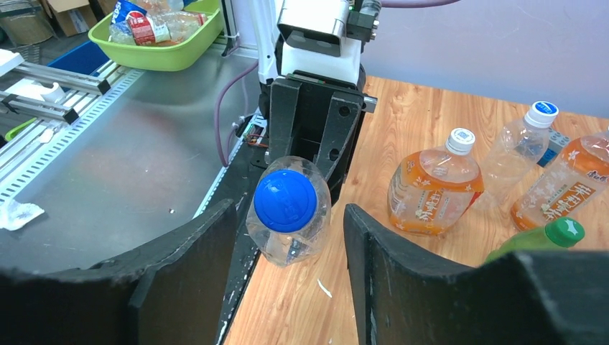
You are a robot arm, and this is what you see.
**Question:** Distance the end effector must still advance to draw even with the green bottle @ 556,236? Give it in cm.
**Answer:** 8.5

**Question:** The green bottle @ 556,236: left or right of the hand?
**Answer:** right

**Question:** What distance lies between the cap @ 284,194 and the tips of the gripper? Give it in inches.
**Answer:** 0.5

